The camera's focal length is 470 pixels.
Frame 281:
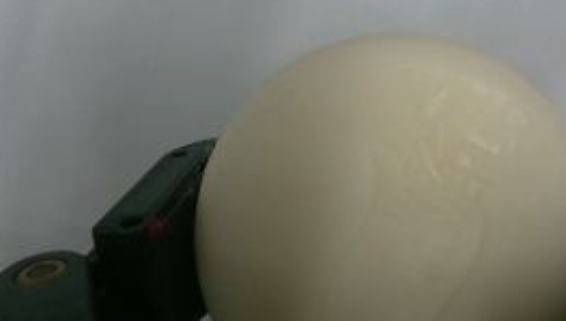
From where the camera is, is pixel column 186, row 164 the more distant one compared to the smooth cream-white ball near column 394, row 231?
yes
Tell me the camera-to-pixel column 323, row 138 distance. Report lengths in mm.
about 69mm
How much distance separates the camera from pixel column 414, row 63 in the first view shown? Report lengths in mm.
about 69mm
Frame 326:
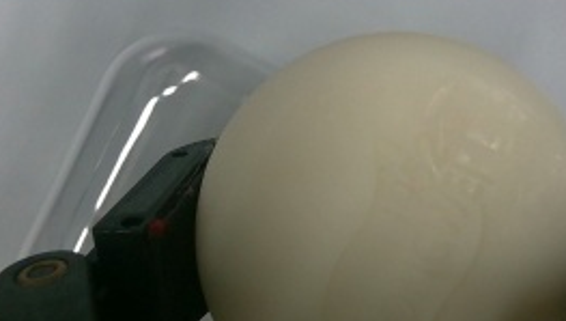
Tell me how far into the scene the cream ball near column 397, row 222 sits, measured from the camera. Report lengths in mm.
about 67mm
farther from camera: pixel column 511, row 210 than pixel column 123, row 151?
no
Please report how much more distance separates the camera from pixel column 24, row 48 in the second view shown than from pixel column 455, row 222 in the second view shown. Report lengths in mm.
about 83mm
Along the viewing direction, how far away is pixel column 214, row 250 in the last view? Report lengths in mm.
about 78mm
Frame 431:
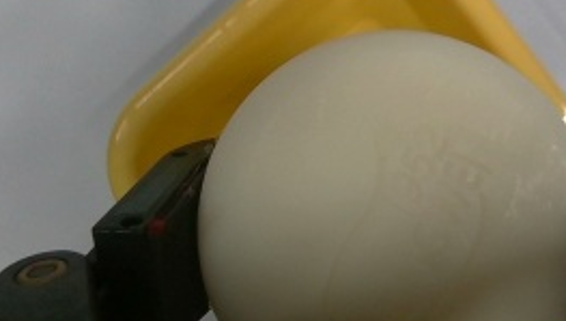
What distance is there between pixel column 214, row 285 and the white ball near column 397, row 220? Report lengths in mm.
about 32mm
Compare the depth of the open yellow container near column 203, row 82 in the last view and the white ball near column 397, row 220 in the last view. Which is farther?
the open yellow container
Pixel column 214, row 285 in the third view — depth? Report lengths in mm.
about 79mm
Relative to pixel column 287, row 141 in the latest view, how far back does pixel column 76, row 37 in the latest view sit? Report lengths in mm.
about 72mm
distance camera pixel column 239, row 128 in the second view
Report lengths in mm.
about 78mm
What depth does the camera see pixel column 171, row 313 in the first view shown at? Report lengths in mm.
about 75mm
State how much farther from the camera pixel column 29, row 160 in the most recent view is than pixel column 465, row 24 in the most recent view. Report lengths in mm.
about 52mm
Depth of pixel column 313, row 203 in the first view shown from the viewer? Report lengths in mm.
about 69mm
